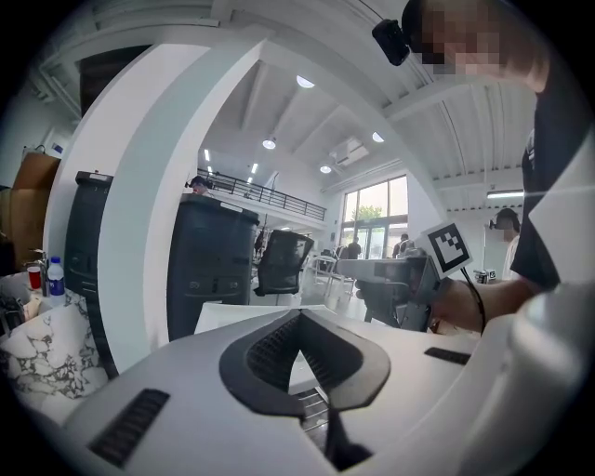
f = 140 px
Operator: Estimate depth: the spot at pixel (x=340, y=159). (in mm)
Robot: 5058
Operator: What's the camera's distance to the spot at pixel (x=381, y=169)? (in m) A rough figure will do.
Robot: 4.65
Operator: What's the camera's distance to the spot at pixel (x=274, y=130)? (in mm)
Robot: 4642
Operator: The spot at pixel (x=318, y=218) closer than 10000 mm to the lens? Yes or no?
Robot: Yes.
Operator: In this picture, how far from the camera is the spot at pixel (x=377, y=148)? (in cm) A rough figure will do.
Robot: 446
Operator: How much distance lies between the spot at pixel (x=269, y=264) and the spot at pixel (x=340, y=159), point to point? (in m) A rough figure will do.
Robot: 5.53
